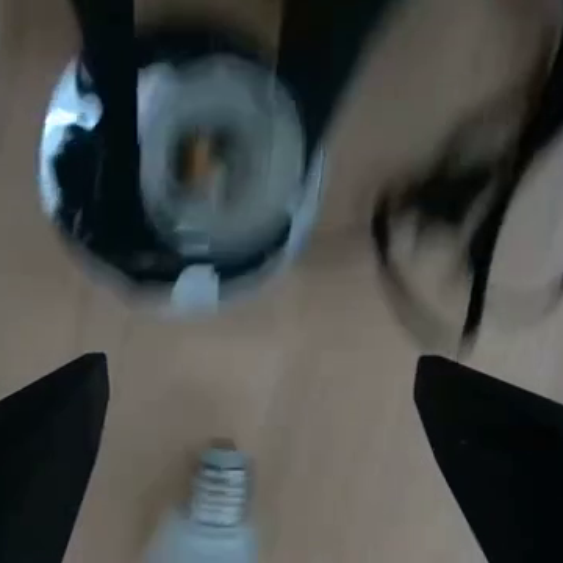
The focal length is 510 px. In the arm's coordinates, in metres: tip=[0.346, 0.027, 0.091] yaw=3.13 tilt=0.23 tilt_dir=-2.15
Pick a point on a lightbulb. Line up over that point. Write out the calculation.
Lightbulb: pixel (211, 499)
Spot straight below the gripper: (205, 289)
Offset right in the picture ≈ 0.003 m
Offset up in the picture ≈ -0.095 m
Picture right, in the arm's axes = (cos(yaw), sin(yaw)) = (cos(3.13), sin(3.13)) = (-1.000, 0.012)
Picture up, in the arm's axes = (-sin(yaw), cos(yaw)) = (-0.012, -1.000)
Move = offset right × picture right + offset up × picture up = 0.003 × (-1.000, 0.012) + (-0.095) × (-0.012, -1.000) = (-0.002, 0.095) m
Goal = tip + move = (0.346, 0.027) + (-0.002, 0.095) = (0.344, 0.122) m
Length of the move = √((-0.002)² + 0.095²) = 0.095 m
Lined up to begin with (within 0.02 m)? 0.095 ≥ 0.02, so no
